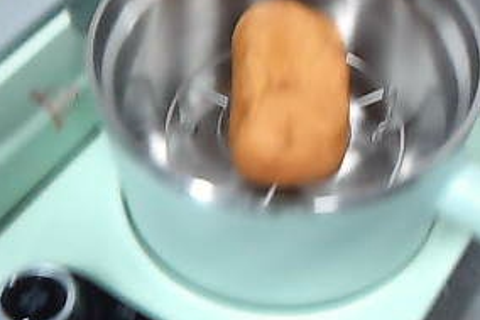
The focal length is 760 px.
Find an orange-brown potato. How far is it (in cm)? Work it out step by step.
Position in the image: (289, 127)
Opposite edges: (232, 93), (349, 93)
Span in the image = 349 - 232 = 117 px
Real span ~ 4.6 cm
Distance = focal length * real span / span in the image = 760 * 4.6 / 117 = 29.9 cm
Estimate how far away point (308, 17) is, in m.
0.314
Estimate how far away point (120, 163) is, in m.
0.298
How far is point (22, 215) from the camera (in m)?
0.353
